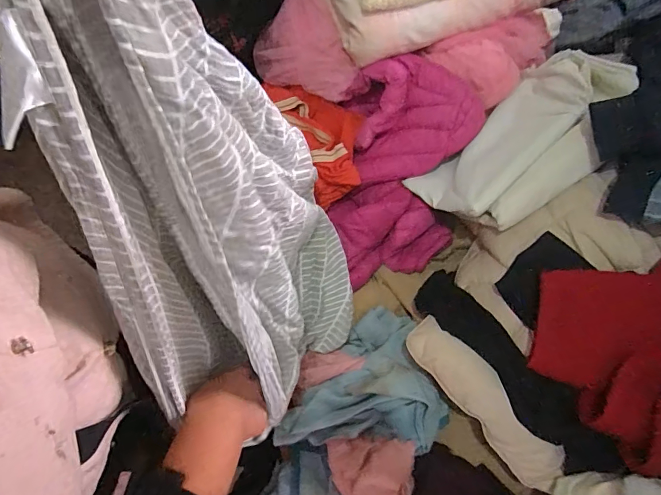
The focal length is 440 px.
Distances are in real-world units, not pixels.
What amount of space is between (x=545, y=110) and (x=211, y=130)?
0.564m

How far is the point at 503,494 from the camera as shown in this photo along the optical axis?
0.629m

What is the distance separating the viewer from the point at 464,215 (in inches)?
26.79

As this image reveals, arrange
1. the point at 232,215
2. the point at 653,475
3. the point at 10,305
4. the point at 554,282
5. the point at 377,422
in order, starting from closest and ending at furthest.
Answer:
the point at 10,305 < the point at 232,215 < the point at 653,475 < the point at 554,282 < the point at 377,422

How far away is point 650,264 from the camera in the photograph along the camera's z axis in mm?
547

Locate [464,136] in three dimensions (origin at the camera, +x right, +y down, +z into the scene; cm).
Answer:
(21.4, -17.7, 70.0)

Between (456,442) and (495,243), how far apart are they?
0.306 m

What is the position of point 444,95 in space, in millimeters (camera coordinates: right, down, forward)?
(179, -239, 689)

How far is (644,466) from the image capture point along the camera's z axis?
460 millimetres

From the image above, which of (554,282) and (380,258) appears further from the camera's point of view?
(380,258)

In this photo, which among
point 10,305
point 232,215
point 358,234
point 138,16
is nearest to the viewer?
point 138,16

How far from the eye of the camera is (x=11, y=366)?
0.230 m

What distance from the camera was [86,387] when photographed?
32.0 cm

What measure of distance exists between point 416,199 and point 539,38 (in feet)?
1.078

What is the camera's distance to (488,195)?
2.045 ft

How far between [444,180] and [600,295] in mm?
299

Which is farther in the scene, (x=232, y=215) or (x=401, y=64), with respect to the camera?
(x=401, y=64)

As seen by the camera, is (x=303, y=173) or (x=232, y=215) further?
(x=303, y=173)

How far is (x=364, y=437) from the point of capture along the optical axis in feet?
2.101

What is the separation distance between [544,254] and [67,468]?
1.829ft

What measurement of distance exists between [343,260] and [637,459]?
16.85 inches

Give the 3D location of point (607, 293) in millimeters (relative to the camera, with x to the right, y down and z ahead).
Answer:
(333, 55, 527)

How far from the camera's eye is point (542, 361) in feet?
1.757
